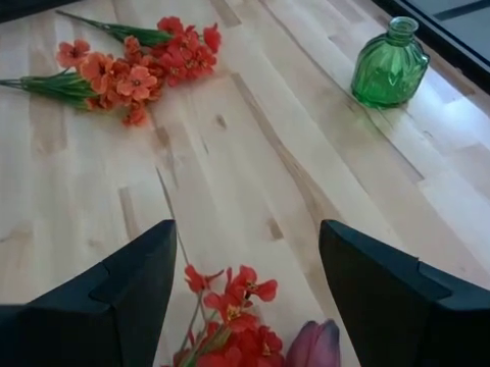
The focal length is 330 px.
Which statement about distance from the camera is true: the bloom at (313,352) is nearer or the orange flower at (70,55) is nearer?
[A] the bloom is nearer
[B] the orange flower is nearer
[A]
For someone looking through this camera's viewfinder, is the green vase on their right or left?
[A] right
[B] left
[A]
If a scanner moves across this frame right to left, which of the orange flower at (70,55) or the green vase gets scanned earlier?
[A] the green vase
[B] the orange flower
[A]
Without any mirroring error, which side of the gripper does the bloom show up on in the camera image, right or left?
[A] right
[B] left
[A]
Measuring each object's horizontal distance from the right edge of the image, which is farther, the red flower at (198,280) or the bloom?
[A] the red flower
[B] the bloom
[A]
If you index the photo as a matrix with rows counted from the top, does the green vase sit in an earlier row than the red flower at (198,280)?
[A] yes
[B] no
[A]
